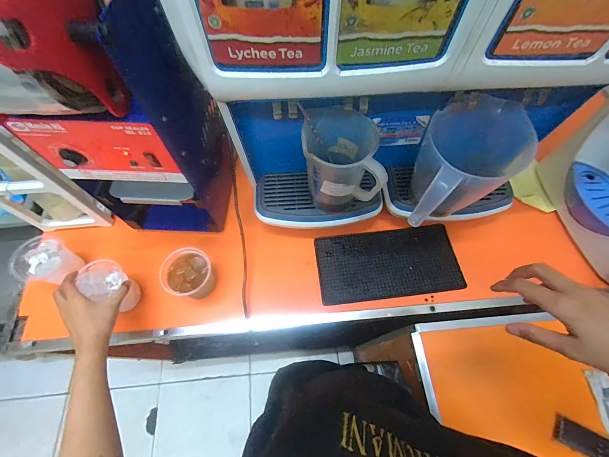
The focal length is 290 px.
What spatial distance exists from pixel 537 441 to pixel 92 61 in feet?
2.901

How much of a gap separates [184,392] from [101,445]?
3.596 feet

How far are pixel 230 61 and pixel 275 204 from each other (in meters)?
0.332

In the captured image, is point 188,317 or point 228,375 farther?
point 228,375

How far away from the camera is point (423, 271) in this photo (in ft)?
2.010

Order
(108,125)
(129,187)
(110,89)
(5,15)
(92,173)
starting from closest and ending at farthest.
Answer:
(5,15) < (110,89) < (108,125) < (92,173) < (129,187)

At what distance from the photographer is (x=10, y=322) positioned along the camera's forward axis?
1.931ft

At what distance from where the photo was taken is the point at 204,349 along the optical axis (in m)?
1.244

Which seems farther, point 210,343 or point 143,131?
point 210,343

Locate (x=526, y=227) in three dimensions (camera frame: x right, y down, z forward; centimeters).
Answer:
(54.4, -0.2, 71.3)

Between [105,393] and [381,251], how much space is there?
531 mm

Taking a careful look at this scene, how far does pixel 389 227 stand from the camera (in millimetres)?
632

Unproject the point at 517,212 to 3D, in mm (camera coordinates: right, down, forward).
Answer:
(522, -40, 713)

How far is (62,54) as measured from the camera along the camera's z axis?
0.265 m

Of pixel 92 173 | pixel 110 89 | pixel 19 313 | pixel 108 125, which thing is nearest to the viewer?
pixel 110 89

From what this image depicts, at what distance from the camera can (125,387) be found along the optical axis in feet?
4.110

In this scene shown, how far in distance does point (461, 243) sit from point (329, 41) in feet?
2.568

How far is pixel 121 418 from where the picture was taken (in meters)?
1.184

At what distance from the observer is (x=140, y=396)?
4.210 feet

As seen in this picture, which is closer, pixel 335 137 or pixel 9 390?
pixel 335 137

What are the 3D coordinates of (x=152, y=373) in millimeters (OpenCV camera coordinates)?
(-687, 655, 1318)

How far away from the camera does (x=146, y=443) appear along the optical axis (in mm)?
1194

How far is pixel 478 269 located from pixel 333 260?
0.502m
